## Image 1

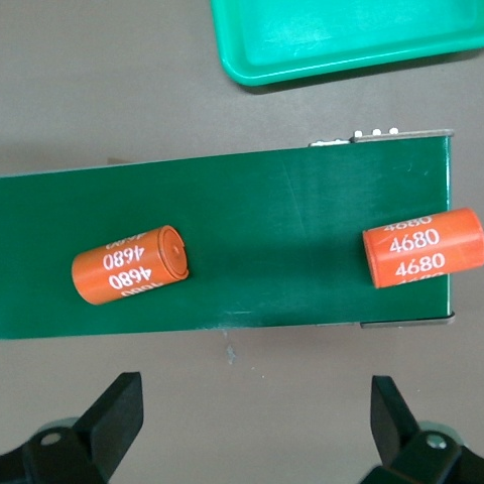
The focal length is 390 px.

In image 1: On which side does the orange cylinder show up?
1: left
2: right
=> 1
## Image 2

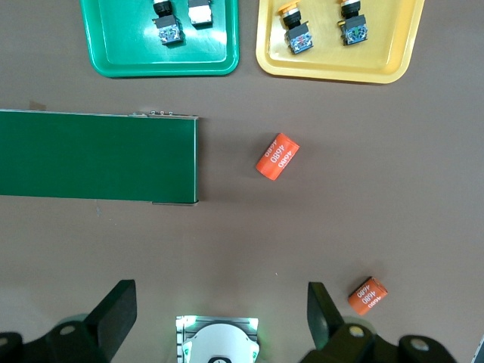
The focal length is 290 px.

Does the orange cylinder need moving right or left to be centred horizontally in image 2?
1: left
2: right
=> 1
